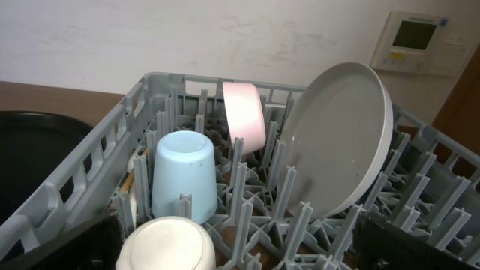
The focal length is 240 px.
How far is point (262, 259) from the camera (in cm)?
26.1
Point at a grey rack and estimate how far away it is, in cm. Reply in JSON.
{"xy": [425, 208], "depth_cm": 33.4}
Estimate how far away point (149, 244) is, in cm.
14.5
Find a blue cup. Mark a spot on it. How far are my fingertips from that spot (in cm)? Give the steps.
Where the fingertips would meet: at (237, 223), depth ≈ 9.5 cm
Blue cup: at (184, 172), depth ≈ 22.9 cm
Forward = object depth - fingertip depth = 22.9 - 9.5 = 13.4 cm
Right of the fingertips ≈ -5.0 cm
Down from the fingertips ≈ 0.1 cm
Total distance = √(forward² + right² + down²) = √(13.4² + (-5.0)² + 0.1²) = 14.3 cm
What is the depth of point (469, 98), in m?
0.60
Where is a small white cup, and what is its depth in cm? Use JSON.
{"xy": [169, 244], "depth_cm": 14.6}
